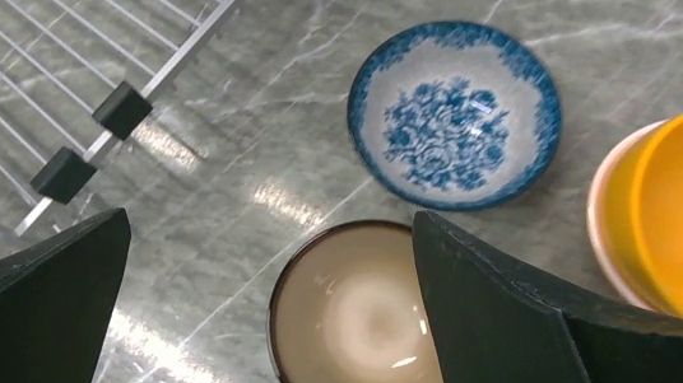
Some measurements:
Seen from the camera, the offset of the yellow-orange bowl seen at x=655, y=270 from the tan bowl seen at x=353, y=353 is 12.3 cm to the right, 7.0 cm up and 8.6 cm back.
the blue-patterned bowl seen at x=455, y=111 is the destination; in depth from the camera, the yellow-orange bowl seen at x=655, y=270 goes farther
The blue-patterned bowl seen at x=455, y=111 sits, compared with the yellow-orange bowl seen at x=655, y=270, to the left in the photo.
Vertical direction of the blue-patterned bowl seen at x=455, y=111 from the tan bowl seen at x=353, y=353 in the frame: up
